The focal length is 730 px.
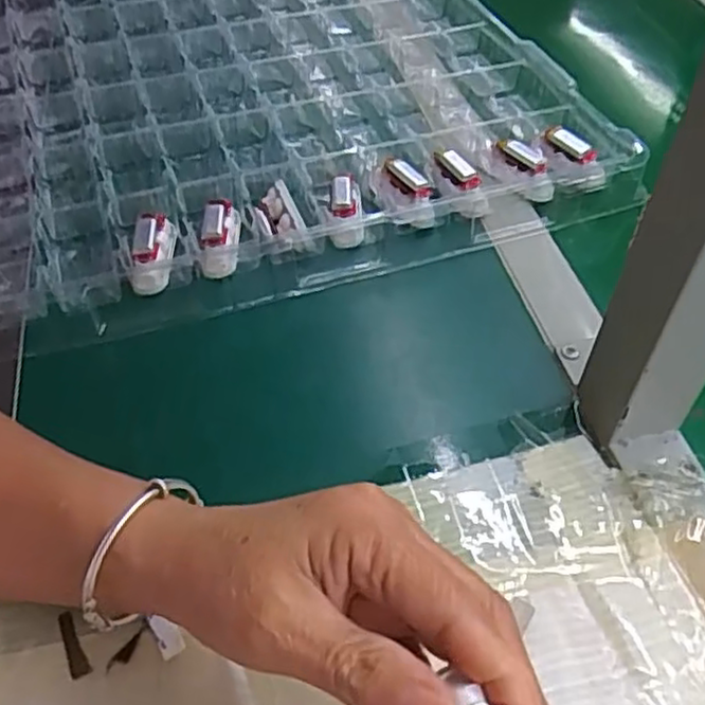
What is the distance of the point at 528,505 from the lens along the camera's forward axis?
0.364 m

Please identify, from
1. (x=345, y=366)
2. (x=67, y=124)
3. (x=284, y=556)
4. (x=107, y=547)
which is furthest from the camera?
(x=67, y=124)

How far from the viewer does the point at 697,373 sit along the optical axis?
349mm

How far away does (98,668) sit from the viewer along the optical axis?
0.309 meters

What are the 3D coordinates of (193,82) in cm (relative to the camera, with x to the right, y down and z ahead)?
(-12.9, -22.0, 58.7)

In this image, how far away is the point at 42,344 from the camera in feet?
1.372

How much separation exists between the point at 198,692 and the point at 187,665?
0.48 inches

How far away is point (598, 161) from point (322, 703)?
38.6 centimetres

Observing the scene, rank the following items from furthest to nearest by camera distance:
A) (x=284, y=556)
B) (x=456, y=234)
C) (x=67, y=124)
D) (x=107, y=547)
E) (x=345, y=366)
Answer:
(x=67, y=124), (x=456, y=234), (x=345, y=366), (x=107, y=547), (x=284, y=556)

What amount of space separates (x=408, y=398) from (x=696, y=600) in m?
0.178

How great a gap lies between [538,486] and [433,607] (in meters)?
0.166

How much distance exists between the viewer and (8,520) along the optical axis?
283 mm

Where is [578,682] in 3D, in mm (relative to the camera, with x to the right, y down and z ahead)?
(93, 135, 309)

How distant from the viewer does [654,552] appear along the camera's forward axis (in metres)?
0.345

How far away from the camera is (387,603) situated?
22.7cm

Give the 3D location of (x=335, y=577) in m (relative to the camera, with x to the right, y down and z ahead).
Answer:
(-0.005, 0.069, 0.230)

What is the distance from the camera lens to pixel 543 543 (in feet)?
1.147

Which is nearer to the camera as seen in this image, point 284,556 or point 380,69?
point 284,556

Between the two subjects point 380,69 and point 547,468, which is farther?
point 380,69

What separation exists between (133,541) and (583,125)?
18.03 inches

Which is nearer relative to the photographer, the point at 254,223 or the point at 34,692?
the point at 34,692

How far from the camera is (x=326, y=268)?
0.464m

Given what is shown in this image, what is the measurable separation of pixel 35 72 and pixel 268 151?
0.238 meters
